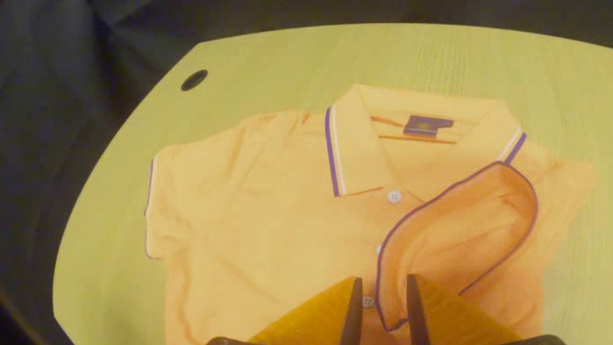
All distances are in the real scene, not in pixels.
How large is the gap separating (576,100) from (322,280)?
0.32 m

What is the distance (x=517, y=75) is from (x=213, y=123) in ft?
1.20

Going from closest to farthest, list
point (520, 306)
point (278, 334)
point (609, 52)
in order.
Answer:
point (278, 334) < point (520, 306) < point (609, 52)

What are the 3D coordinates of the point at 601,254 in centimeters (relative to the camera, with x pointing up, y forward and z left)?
(-7.5, 11.0, -20.0)

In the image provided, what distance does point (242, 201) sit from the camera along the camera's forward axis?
239mm

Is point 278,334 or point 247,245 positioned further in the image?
point 247,245

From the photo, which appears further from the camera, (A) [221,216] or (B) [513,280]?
(A) [221,216]

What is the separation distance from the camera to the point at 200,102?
1.226 feet

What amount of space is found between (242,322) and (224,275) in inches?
1.74

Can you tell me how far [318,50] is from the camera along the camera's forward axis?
371 mm

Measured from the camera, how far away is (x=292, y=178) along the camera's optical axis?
237 mm

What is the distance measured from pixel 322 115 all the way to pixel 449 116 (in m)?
0.12

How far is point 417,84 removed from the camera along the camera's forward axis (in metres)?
0.27

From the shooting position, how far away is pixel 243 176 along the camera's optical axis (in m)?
0.25

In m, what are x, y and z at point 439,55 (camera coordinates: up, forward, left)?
(0.163, 0.290, -0.155)

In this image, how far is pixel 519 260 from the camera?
5.44 inches

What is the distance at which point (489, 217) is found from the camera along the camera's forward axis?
160mm

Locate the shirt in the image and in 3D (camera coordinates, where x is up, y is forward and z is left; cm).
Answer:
[256,220], at (-4.3, 22.5, 4.2)
